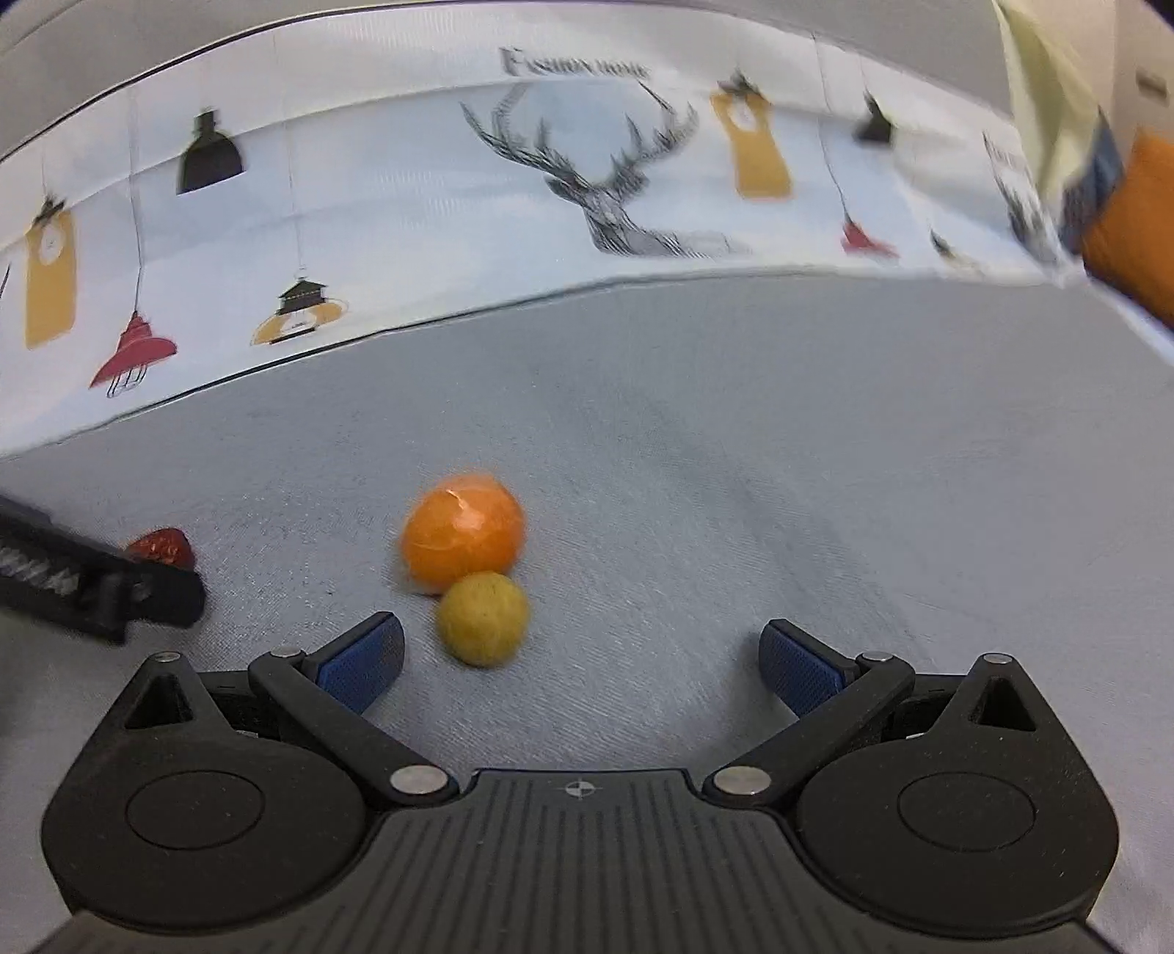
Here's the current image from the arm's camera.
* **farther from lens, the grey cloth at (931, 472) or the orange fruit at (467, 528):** The grey cloth.
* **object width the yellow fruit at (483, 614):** 2.4 cm.
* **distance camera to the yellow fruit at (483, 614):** 13.7 cm.
